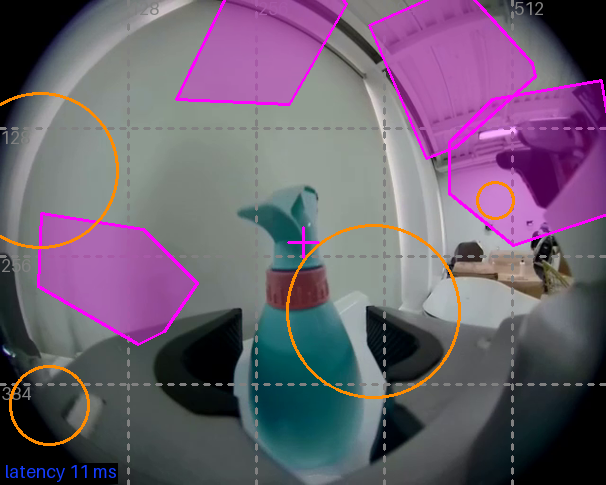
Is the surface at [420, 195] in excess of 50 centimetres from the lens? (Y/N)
Y
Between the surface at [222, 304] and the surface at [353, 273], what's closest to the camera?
The surface at [222, 304]
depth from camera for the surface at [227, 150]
23.9 centimetres
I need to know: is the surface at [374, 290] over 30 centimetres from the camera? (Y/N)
Y
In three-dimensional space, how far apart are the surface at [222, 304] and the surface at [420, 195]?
111.1 centimetres
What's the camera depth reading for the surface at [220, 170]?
23.1 centimetres
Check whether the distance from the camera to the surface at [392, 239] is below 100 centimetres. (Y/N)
Y
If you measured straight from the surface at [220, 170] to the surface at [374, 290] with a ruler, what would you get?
65.4 centimetres
